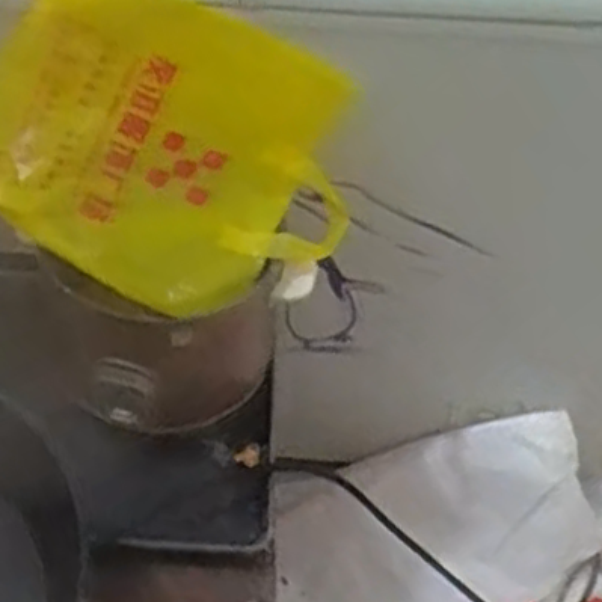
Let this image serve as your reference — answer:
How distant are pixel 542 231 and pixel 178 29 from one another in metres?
0.503

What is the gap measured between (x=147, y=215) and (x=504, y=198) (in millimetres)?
416

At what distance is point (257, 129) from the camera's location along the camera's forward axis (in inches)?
40.29

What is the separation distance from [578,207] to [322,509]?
1.955 ft

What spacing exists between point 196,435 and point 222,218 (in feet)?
0.781

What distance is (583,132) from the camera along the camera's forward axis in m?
1.099

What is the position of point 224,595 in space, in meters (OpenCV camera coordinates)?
(-0.076, 0.288, 1.002)

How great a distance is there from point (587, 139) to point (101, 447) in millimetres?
609

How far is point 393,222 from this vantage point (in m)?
1.194

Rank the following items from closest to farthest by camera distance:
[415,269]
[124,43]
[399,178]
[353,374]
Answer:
[124,43]
[399,178]
[415,269]
[353,374]

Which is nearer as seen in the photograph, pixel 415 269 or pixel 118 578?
pixel 118 578

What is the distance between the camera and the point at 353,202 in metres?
1.151

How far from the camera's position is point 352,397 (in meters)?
1.435

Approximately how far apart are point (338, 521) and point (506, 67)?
74.9 cm

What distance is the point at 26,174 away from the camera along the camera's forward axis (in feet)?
3.202

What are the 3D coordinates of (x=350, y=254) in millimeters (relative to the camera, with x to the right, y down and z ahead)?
(59, -57, 1232)

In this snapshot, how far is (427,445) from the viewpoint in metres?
1.495

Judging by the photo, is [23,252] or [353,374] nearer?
[23,252]

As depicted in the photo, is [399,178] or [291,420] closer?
[399,178]

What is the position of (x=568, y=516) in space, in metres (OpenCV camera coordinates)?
(0.363, 0.295, 1.453)

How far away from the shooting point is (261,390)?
43.66 inches

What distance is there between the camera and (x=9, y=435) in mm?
892

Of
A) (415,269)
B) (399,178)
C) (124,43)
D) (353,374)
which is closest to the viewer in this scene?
(124,43)
